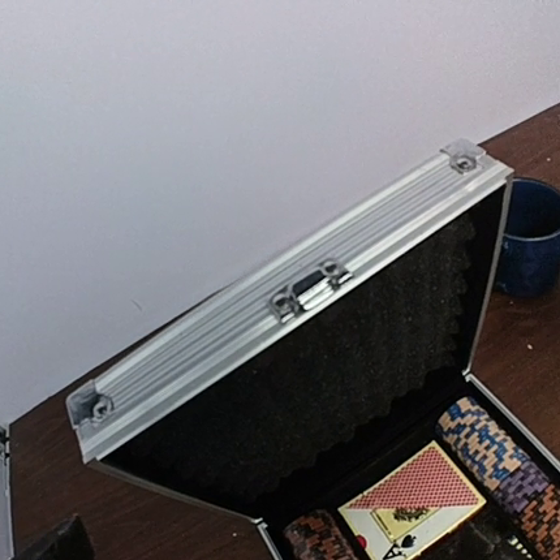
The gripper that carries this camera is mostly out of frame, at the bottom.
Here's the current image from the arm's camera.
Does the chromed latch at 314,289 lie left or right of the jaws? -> right
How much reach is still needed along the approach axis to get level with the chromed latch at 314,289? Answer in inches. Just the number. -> 3.0
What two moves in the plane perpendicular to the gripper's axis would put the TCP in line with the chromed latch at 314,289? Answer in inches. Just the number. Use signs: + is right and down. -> 0.6, -1.5
